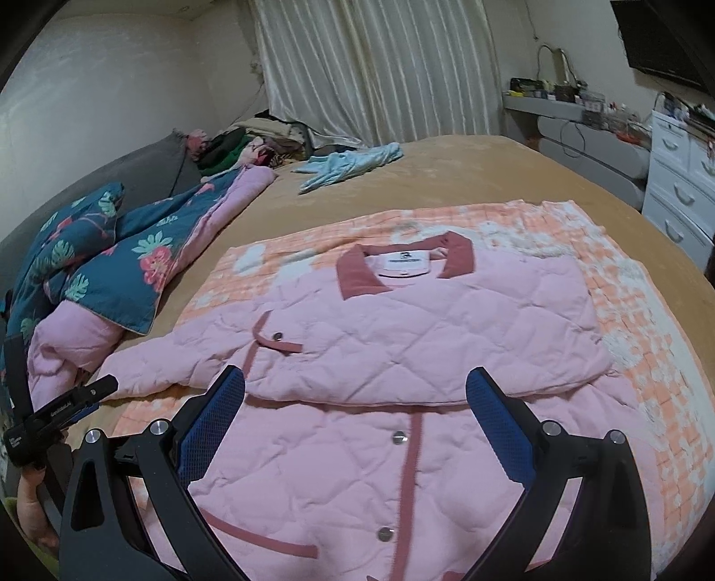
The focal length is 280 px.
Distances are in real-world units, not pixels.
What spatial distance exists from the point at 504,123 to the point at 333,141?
174.3 cm

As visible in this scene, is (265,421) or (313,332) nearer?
(265,421)

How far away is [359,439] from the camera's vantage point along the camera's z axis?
0.245 meters

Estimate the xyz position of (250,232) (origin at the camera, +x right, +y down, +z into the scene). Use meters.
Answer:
(-0.346, -0.200, 0.848)

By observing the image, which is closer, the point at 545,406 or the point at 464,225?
the point at 545,406

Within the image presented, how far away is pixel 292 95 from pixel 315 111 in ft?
0.942

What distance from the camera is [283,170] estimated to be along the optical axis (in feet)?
5.173

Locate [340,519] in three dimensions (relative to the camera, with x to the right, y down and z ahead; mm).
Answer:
(-13, 195, 177)

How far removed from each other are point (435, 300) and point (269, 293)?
0.983 feet

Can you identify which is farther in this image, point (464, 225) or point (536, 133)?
point (536, 133)

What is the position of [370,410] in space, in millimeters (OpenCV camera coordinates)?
(16, 124, 270)

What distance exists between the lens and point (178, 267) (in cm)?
71.6

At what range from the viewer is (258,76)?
200.1 cm

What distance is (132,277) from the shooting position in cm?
56.7

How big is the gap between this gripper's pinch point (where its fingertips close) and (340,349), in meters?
0.187

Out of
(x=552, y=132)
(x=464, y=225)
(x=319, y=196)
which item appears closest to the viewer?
(x=464, y=225)

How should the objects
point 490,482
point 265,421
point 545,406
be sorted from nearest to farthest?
point 490,482, point 545,406, point 265,421

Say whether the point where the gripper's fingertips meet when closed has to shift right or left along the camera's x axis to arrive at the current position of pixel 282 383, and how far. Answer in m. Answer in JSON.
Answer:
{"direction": "left", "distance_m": 0.083}

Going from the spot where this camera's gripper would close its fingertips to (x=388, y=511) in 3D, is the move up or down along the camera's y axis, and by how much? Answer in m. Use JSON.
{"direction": "down", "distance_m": 0.150}

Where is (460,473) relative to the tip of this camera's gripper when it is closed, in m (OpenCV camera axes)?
(0.091, 0.123, 0.061)

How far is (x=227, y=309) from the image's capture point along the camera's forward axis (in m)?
0.468

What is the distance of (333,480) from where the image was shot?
21.2 cm

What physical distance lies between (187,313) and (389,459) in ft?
1.869

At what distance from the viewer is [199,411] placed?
75mm

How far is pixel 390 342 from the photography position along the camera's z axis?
0.977 ft

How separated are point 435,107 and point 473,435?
274.3 centimetres

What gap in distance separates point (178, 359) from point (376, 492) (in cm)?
37.2
